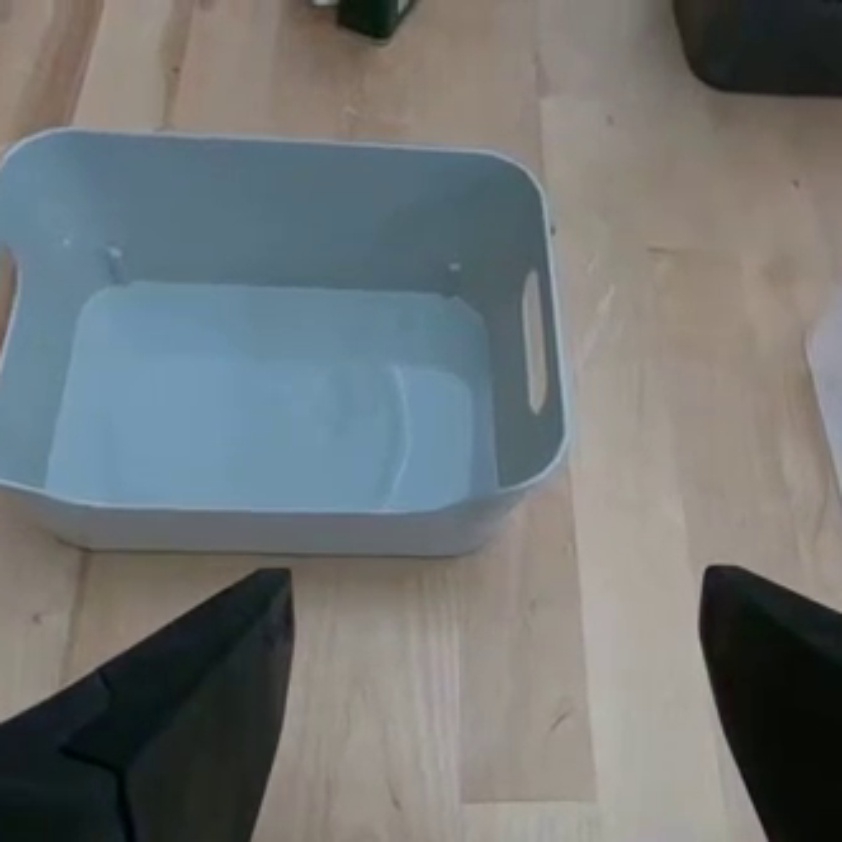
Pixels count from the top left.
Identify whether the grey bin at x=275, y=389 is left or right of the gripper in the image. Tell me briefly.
Left, that's it.

